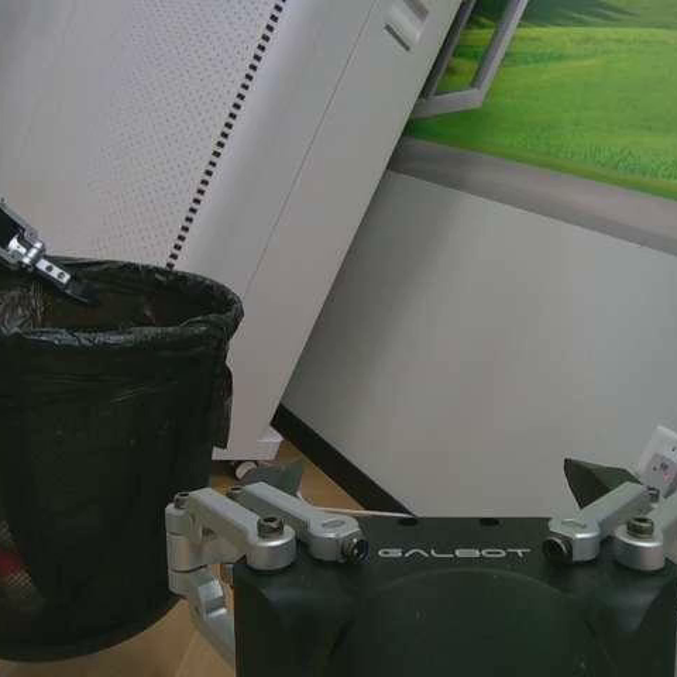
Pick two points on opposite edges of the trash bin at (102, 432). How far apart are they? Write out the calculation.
Real size: about 32.4 cm
Edge pixels: (102, 263), (102, 646)
Size in pixels = 646 - 263 = 383 px
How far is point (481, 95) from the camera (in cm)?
117.3
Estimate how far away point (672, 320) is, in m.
0.87
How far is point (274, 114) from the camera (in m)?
0.76
